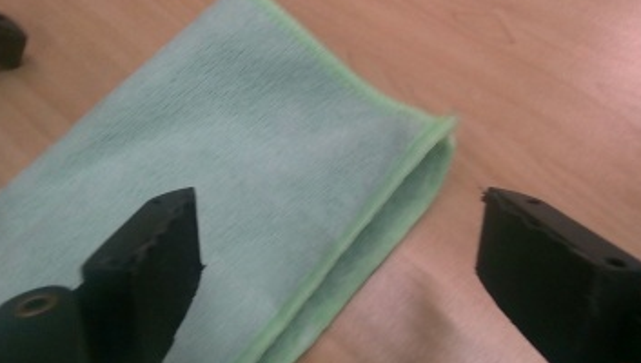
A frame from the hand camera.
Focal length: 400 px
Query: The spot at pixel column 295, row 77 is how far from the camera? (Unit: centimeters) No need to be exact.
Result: 16
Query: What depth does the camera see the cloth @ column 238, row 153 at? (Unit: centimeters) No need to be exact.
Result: 16
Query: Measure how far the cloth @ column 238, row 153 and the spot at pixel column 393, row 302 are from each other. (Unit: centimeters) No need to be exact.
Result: 8
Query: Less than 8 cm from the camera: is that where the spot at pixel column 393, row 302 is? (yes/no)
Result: No.
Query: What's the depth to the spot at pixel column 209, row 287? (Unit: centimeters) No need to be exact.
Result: 13
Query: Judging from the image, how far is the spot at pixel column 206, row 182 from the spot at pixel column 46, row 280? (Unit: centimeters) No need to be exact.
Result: 6
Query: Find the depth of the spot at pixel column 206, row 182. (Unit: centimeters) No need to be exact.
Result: 15
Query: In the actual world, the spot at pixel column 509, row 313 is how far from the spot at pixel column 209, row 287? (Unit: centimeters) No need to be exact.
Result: 9
